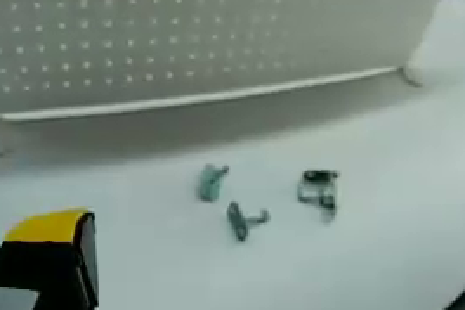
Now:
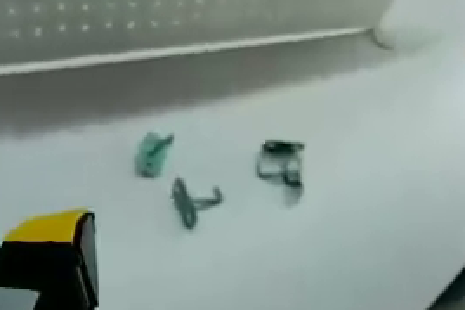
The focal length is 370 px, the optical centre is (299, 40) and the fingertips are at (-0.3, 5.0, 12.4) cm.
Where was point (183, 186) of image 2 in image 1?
[237, 208]
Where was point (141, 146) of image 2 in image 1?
[201, 176]
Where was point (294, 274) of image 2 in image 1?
[327, 281]
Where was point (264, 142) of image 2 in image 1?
[305, 172]
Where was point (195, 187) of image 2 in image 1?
[247, 209]
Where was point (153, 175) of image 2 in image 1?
[212, 199]
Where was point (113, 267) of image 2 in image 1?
[166, 276]
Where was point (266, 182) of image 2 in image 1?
[305, 205]
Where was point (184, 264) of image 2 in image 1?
[232, 274]
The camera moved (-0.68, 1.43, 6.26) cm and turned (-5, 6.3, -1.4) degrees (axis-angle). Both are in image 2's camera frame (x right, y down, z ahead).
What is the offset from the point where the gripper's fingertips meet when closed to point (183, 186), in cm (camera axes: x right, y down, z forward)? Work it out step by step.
In image 1: (237, 208)
Lens distortion: too large to triangulate
Depth ~ 27.8 cm
Right of the camera ~ -9.6 cm
Down from the camera ~ 12.1 cm
From the fingertips = (right, down, depth) - fingertips = (-9.6, 12.1, 27.8) - (-0.3, 5.0, 12.4) = (-9.3, 7.1, 15.4) cm
Between the fingers? no
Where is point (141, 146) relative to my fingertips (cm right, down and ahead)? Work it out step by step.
In image 1: (201, 176)
Lens distortion: too large to triangulate
Depth ~ 29.6 cm
Right of the camera ~ -14.0 cm
Down from the camera ~ 9.4 cm
From the fingertips = (right, down, depth) - fingertips = (-14.0, 9.4, 29.6) - (-0.3, 5.0, 12.4) = (-13.7, 4.4, 17.2) cm
Between the fingers? no
